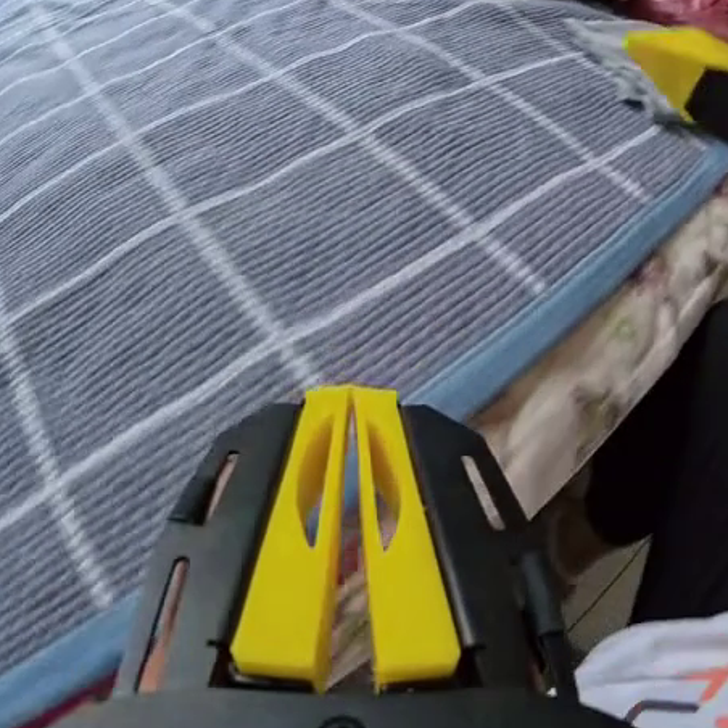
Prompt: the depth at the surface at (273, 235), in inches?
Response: 13.8 inches

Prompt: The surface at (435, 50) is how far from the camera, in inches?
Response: 19.3 inches

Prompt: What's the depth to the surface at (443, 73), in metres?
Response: 0.461 metres

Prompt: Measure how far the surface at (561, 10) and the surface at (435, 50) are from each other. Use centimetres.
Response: 30.0 centimetres

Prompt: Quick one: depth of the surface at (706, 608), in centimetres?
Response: 25.9 centimetres

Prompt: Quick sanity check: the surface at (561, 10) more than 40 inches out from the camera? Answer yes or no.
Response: No

